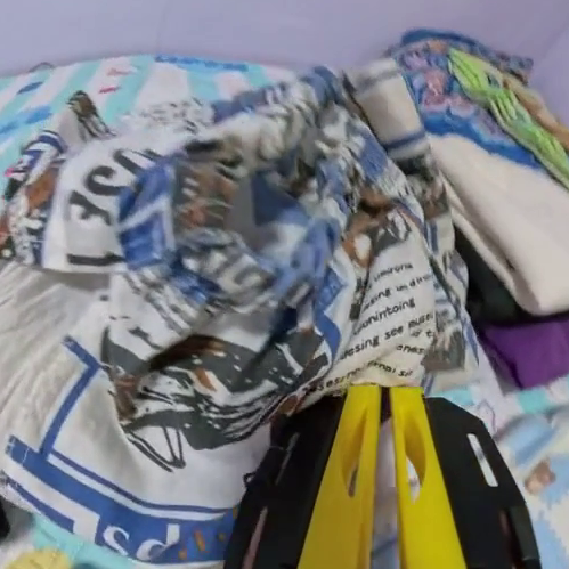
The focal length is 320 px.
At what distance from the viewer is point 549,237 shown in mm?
322

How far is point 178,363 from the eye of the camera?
16.6 centimetres

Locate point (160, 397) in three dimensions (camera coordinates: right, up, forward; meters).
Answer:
(-0.068, -0.053, 0.160)

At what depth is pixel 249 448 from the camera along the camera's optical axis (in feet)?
0.533

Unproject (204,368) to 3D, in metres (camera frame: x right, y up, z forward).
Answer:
(-0.043, -0.041, 0.165)

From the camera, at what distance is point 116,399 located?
15.1 cm

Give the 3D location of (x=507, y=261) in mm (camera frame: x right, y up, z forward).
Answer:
(241, 40, 304)

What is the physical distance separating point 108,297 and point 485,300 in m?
0.345

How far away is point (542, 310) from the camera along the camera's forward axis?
0.896 ft

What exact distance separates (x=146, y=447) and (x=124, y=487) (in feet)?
0.080

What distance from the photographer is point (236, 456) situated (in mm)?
160

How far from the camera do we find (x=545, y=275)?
0.288 meters

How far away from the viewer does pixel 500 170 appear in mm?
418

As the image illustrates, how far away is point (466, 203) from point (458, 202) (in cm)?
1.0

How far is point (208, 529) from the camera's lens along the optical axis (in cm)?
14.5

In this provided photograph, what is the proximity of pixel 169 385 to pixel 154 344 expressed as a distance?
2.6cm

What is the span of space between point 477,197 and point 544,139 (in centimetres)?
54.7

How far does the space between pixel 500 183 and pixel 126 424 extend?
0.502m
